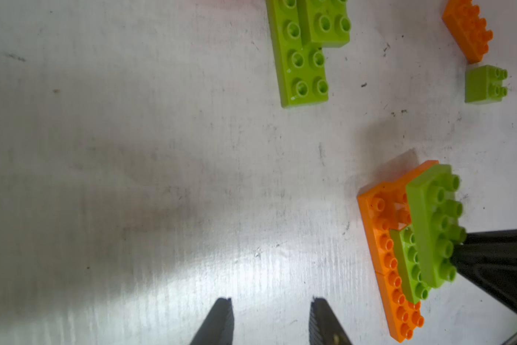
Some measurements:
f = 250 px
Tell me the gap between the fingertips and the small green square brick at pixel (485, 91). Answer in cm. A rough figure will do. 28 cm
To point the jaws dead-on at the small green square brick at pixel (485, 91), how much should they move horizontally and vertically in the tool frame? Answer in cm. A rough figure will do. 21 cm to the right; 4 cm up
